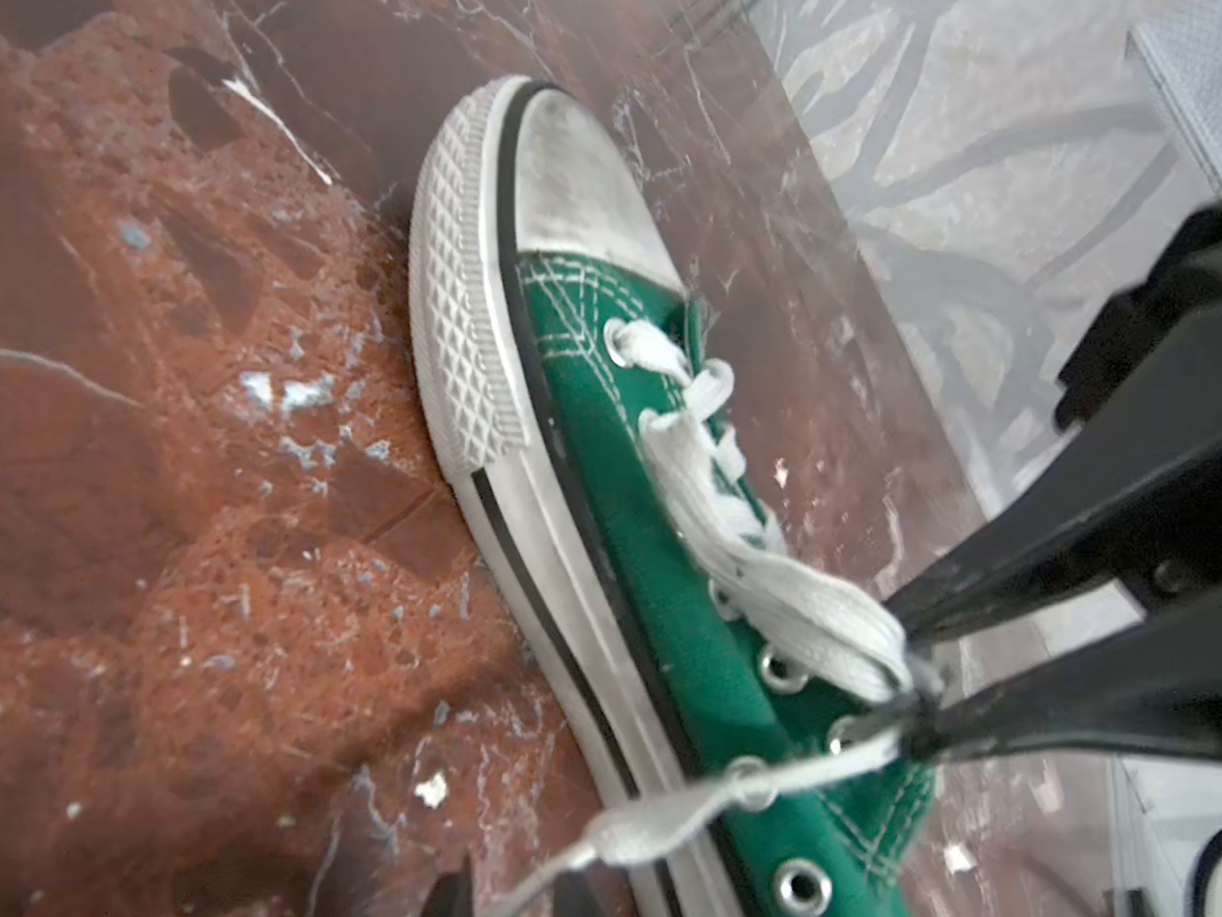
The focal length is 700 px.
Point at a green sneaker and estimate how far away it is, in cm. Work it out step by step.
Position in the image: (720, 661)
Endpoints: (555, 692), (836, 579)
Size in pixels = √((836 - 555)² + (692 - 579)²) = 303 px
True size ≈ 6.0 cm
Depth = focal length × true size / size in pixels = 700 × 6.0 / 303 = 13.9 cm
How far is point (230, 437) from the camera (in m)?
0.118
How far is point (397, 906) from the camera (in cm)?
10.9
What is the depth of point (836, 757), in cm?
11.9
